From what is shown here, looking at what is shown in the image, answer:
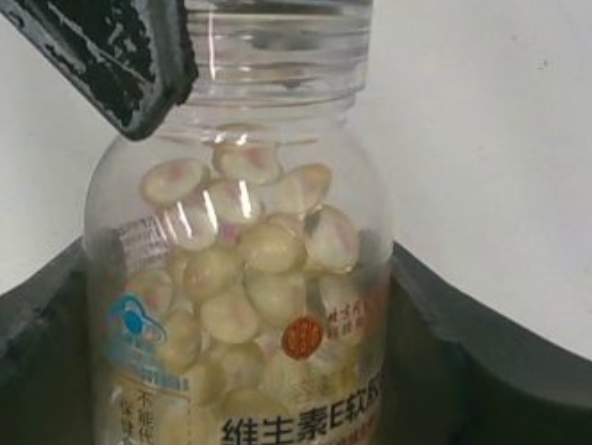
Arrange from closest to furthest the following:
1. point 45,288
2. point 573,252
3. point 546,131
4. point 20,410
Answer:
1. point 20,410
2. point 45,288
3. point 573,252
4. point 546,131

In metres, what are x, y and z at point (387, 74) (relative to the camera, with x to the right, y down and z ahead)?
(0.060, -0.099, 0.461)

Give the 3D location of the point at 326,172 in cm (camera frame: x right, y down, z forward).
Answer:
(0.4, -0.7, 10.0)

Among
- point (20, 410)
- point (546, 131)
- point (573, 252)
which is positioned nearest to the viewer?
point (20, 410)

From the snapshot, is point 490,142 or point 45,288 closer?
point 45,288

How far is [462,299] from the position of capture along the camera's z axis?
106 millimetres

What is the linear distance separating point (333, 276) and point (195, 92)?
0.032 metres

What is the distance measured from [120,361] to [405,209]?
0.333 m

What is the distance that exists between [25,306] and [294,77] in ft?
0.164

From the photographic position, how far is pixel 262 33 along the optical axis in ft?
0.300

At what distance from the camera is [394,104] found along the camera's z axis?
17.78 inches

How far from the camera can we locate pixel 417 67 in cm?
46.7

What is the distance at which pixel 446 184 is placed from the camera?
17.07 inches

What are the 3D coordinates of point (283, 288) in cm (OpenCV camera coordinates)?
(-0.2, 0.9, 9.6)

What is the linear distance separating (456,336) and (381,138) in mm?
357

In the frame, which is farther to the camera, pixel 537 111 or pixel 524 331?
pixel 537 111

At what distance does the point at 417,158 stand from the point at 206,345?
1.171ft

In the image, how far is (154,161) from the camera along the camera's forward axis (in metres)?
0.098

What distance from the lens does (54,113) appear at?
0.413 meters

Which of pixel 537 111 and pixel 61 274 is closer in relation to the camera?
pixel 61 274

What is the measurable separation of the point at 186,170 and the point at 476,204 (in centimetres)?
35.7

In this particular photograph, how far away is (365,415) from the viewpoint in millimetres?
112

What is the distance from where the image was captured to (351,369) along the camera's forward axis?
0.348 feet
